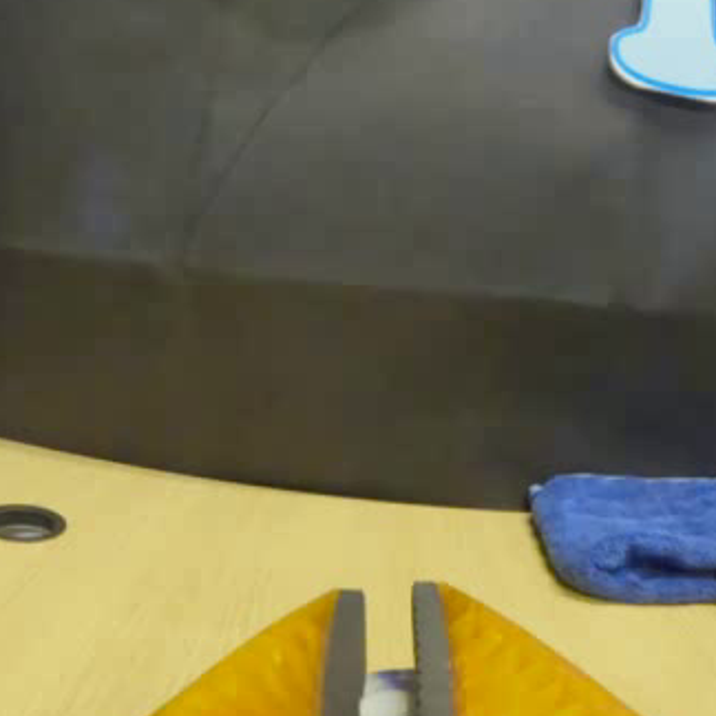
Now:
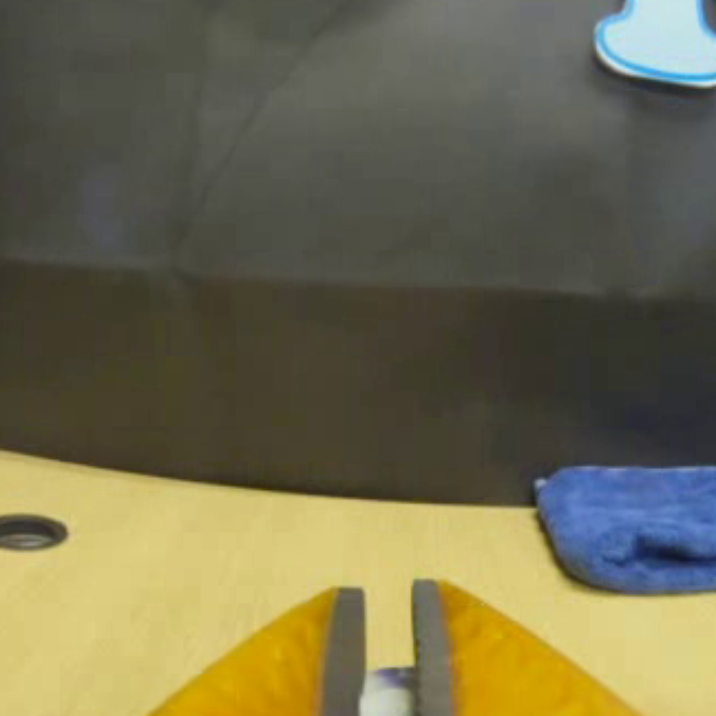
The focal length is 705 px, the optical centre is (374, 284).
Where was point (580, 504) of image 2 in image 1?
[574, 512]
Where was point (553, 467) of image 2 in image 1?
[548, 474]
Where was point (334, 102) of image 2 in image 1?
[347, 104]
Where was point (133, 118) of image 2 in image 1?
[145, 112]
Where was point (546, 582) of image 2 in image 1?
[541, 588]
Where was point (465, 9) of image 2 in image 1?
[481, 16]
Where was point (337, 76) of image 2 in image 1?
[351, 77]
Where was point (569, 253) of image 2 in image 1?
[573, 262]
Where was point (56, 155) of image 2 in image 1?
[66, 147]
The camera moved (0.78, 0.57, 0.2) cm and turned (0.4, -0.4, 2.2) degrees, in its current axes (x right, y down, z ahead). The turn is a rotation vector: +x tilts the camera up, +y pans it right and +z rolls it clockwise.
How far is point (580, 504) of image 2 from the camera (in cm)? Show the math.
Match in image 1: (574, 512)
Lens distortion: too large to triangulate
Depth ≈ 47.4 cm
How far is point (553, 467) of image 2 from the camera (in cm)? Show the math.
Match in image 1: (548, 474)
Lens distortion: too large to triangulate
Depth ≈ 53.3 cm
